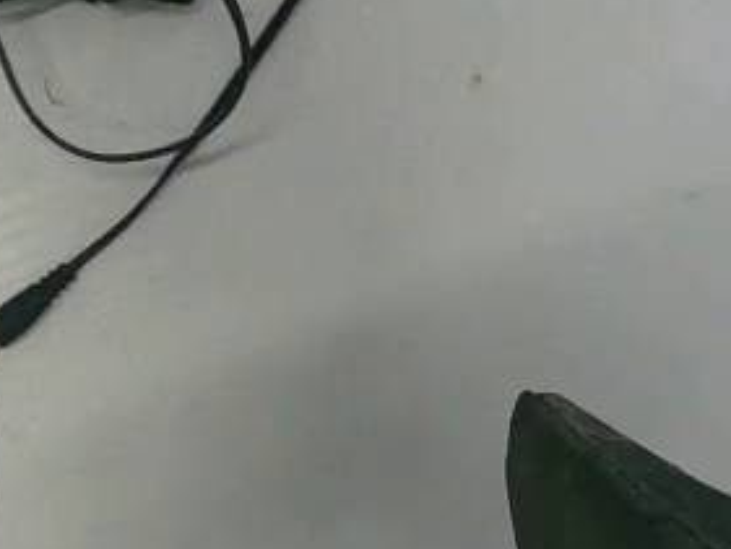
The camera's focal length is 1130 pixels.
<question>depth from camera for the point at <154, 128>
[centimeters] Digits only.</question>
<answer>28.5</answer>
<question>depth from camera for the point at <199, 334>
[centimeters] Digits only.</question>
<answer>28.5</answer>
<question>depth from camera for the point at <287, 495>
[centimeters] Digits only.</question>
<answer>28.8</answer>
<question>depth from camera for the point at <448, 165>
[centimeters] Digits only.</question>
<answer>30.3</answer>
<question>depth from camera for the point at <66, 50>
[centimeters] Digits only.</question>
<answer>28.1</answer>
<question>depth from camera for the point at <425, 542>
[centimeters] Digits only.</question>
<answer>29.6</answer>
